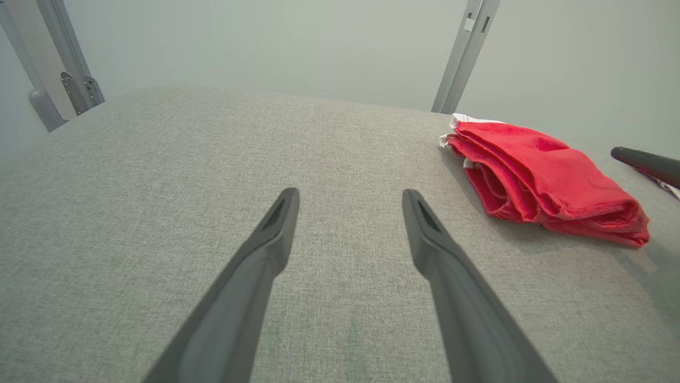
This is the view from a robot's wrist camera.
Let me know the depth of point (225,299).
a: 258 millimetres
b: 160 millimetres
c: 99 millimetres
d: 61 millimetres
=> d
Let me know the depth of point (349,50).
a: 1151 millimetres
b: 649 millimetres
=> b
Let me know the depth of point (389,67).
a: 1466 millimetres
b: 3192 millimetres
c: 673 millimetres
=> c
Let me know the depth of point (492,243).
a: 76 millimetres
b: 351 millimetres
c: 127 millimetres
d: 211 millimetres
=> d
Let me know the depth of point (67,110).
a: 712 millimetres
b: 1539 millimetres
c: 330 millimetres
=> a
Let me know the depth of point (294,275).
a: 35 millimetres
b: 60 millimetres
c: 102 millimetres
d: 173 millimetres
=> d
